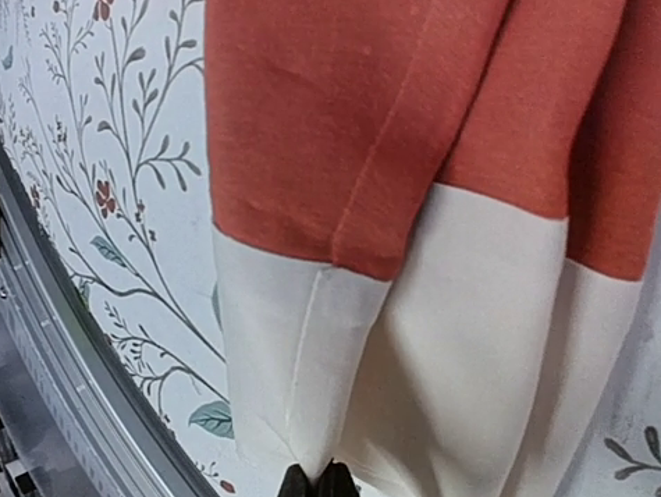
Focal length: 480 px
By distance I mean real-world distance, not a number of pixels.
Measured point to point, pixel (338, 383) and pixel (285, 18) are 6.8 centimeters apart.
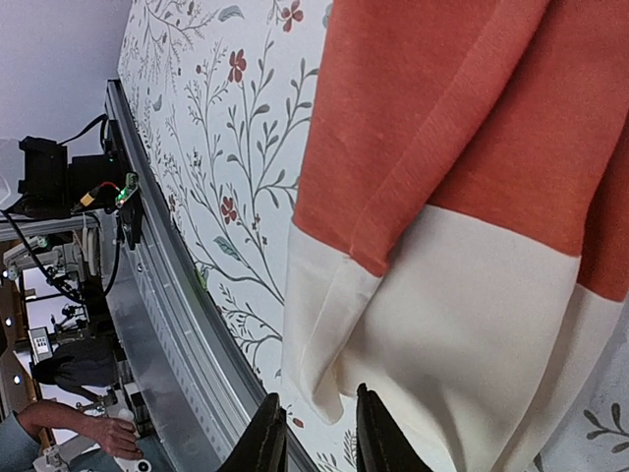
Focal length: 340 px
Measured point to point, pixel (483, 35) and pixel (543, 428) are 10.2 centimeters apart.
